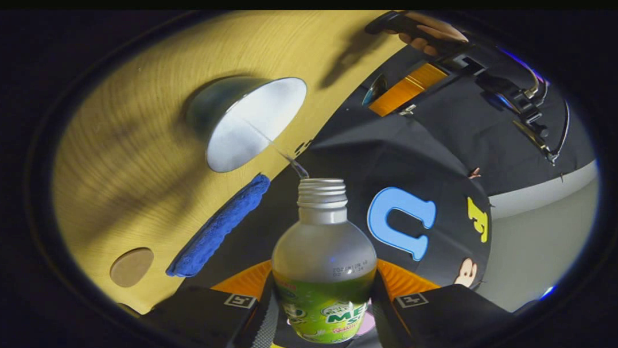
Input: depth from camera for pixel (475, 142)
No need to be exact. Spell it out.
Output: Twenty-one inches.
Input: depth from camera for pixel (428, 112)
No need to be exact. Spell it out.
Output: Twenty-three inches.
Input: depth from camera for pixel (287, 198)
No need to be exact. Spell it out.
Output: Twenty-four inches.
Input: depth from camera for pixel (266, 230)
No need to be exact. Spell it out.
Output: Twenty-one inches.
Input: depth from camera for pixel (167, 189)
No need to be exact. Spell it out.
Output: Five inches.
